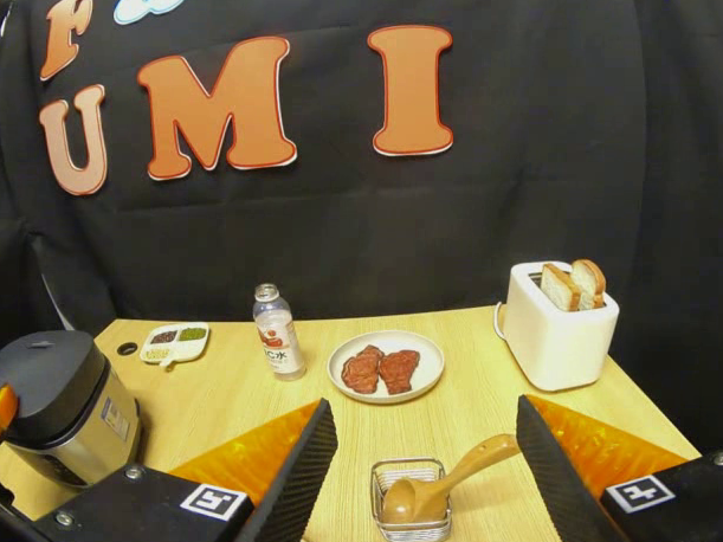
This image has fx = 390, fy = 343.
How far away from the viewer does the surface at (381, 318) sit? roughly 820 millimeters
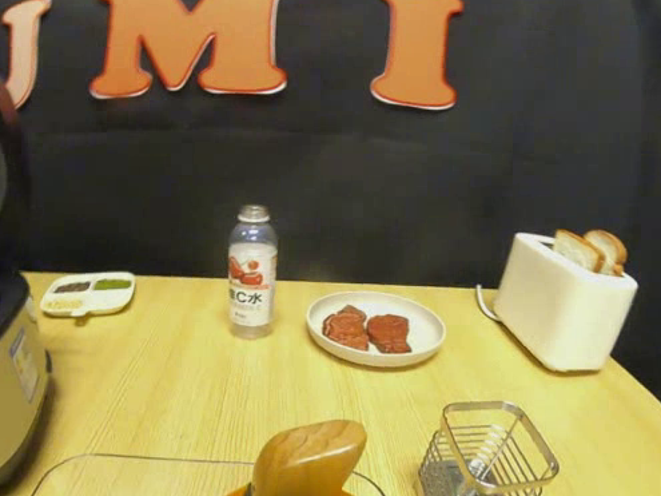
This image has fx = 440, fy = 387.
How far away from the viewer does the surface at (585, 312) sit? roughly 476 millimeters
